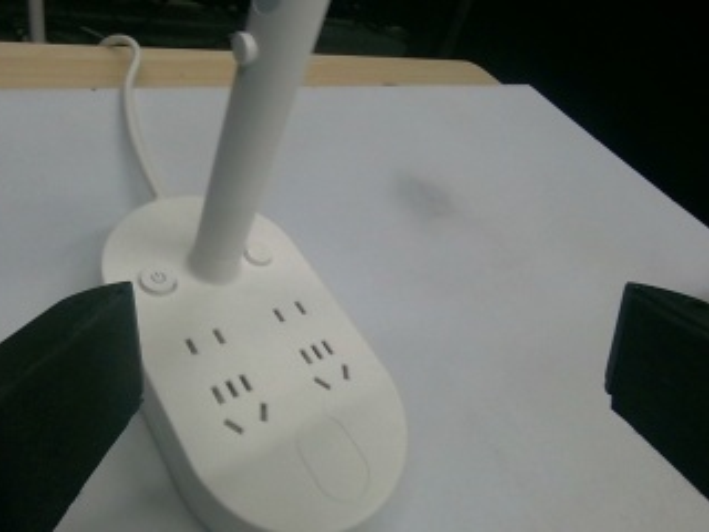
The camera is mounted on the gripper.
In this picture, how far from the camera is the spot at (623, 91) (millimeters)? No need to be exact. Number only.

1074

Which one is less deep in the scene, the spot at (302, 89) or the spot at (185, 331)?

spot at (185, 331)

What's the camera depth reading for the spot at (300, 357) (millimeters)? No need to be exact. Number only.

213

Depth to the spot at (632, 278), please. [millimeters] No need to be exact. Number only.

446

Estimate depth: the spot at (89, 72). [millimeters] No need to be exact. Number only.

367

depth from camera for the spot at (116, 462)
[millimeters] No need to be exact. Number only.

182

